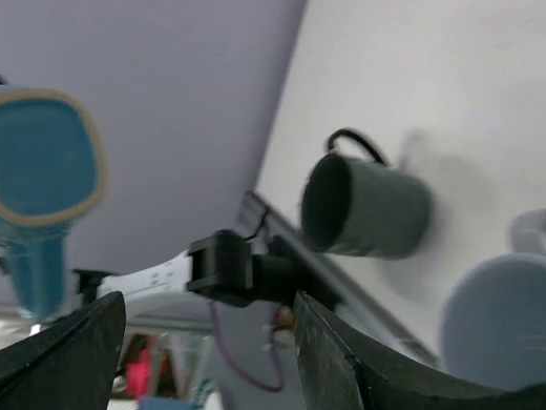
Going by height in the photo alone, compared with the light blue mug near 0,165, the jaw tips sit lower.
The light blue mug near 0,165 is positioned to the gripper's left.
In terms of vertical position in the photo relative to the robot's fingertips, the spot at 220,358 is further down.
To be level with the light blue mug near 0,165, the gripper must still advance 3.8 centimeters.
